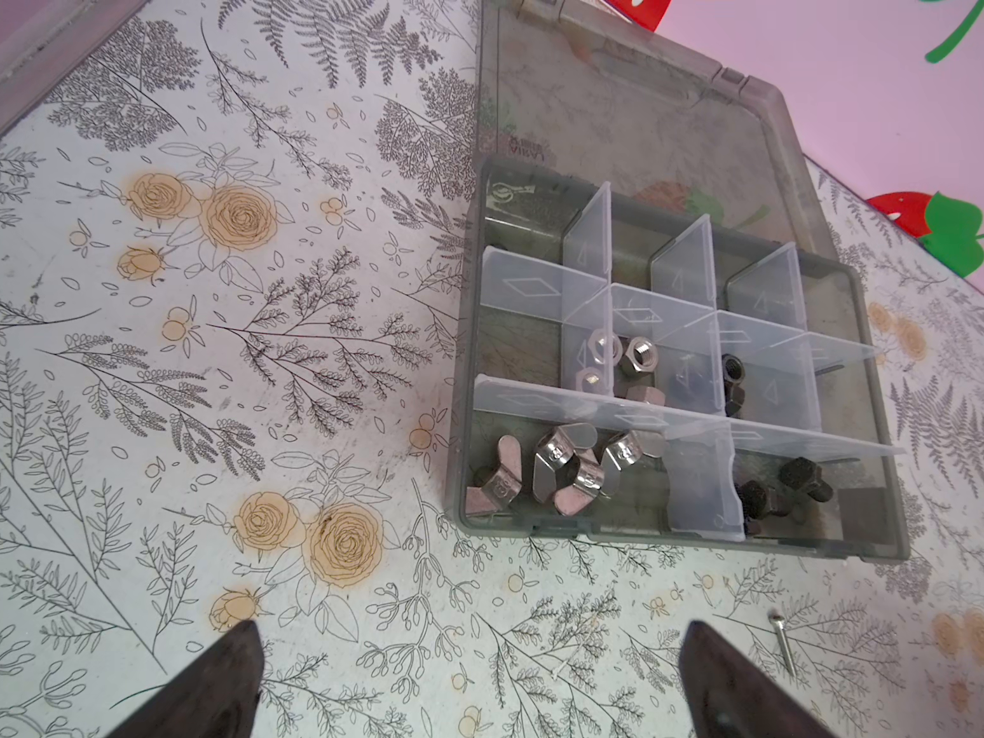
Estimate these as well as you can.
left or right to line up w/ the stubby silver screw located at <777, 618>?

To line up with the stubby silver screw located at <777, 618>, the gripper must shift right.

In gripper-forward terms, how far away is the stubby silver screw located at <777, 618> from the tips? [mm]

Ignoring sideways offset, the stubby silver screw located at <777, 618> is ahead of the fingertips along the gripper's pointing direction by 126 millimeters.

